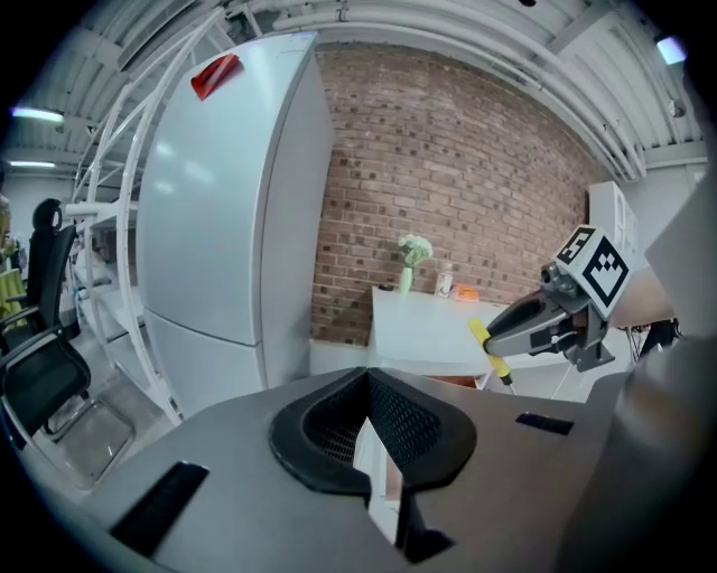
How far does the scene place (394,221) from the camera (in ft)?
2.778

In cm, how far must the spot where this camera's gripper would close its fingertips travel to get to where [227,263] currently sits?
35.2

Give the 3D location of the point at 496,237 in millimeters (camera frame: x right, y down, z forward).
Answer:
(804, -282, 841)

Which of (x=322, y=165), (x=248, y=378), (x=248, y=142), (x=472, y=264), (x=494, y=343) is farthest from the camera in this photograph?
(x=472, y=264)

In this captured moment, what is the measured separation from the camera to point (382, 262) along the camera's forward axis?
2.935 feet

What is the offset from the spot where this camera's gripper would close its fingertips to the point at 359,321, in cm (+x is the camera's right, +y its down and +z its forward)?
(-2.7, 16.3, 86.3)

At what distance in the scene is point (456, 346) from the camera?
37.0 cm

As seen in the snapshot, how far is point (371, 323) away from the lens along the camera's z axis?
3.195ft

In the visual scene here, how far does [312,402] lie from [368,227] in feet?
2.854

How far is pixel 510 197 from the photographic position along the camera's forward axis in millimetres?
781

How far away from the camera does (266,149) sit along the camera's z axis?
0.251 metres

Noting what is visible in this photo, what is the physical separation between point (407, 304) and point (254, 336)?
525 mm

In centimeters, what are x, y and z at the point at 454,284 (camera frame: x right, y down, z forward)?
(51.7, 0.0, 88.8)

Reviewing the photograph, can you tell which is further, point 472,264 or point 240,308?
point 472,264

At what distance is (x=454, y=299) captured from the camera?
83.7cm

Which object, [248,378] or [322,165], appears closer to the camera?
[248,378]

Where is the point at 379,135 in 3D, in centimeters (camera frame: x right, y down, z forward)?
(9.1, -81.0, 74.5)

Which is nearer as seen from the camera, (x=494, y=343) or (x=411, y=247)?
(x=494, y=343)

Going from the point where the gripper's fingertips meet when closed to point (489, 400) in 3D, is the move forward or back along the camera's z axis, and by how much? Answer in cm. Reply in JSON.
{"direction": "back", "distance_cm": 5.5}

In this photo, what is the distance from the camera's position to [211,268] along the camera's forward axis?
295 millimetres

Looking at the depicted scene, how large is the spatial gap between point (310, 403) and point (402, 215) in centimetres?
91.2

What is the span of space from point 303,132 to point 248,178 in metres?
0.267

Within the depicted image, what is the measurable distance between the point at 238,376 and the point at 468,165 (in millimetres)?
1376

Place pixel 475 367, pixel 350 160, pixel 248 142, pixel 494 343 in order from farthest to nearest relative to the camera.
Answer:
pixel 350 160 > pixel 475 367 > pixel 248 142 > pixel 494 343

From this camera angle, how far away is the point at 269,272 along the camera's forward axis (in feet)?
1.278

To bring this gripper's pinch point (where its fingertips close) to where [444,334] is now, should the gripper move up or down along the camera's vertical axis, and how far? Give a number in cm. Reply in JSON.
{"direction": "down", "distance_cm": 8.2}

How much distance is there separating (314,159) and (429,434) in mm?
734
